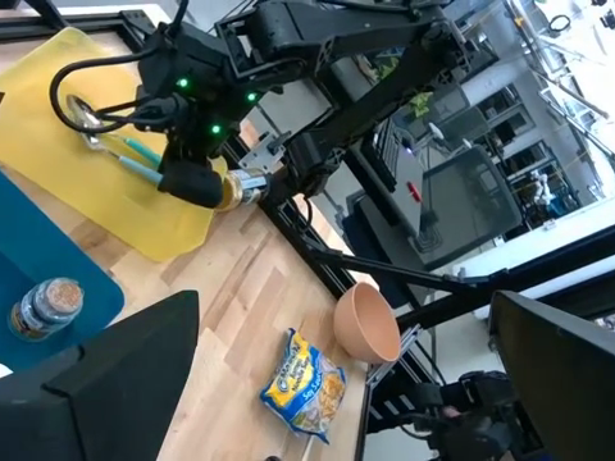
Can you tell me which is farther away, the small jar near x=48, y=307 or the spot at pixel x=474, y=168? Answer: the spot at pixel x=474, y=168
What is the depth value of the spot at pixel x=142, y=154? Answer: 563mm
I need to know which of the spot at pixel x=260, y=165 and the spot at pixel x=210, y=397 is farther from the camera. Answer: the spot at pixel x=260, y=165
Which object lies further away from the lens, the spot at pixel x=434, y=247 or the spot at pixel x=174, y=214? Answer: the spot at pixel x=434, y=247
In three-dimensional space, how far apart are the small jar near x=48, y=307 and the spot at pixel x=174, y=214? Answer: 255mm
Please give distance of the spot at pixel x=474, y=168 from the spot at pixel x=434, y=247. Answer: 453mm
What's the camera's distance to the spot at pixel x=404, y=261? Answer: 1975mm
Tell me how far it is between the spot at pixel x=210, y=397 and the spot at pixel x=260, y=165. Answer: 437mm
